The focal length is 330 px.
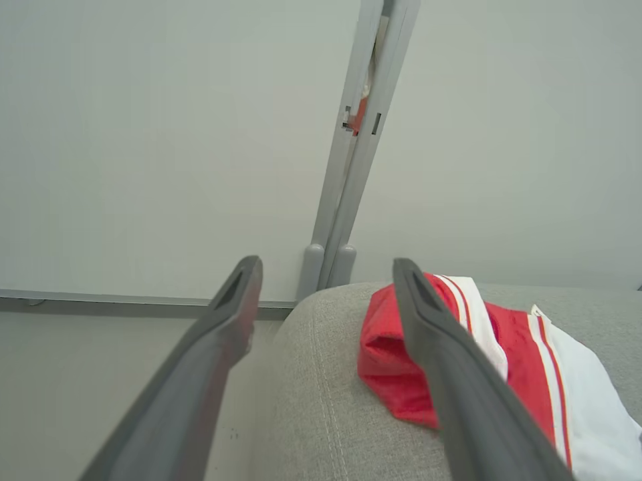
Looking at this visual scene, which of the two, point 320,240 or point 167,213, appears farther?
point 320,240

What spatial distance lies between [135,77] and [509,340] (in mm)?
560

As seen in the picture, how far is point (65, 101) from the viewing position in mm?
457

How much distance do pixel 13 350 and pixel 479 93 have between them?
3.178 ft

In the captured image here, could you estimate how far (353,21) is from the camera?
1.559ft

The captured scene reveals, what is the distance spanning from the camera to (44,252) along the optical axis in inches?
22.58

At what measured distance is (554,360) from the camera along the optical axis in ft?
0.825

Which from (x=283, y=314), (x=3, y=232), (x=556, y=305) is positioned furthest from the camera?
(x=283, y=314)

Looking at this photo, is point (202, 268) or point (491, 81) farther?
point (202, 268)

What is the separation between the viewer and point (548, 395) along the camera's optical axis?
231mm

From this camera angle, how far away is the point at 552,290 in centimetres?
46.2

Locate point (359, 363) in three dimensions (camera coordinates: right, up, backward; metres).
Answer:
(0.031, -0.100, -0.267)

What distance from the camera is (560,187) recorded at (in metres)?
0.696

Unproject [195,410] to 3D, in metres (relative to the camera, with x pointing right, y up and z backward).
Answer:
(-0.025, -0.033, -0.063)

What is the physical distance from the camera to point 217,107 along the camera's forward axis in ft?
1.646

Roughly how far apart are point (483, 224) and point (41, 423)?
893 mm

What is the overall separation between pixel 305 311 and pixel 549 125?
588mm

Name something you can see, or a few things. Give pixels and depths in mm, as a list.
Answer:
- garment (516, 348): 258 mm
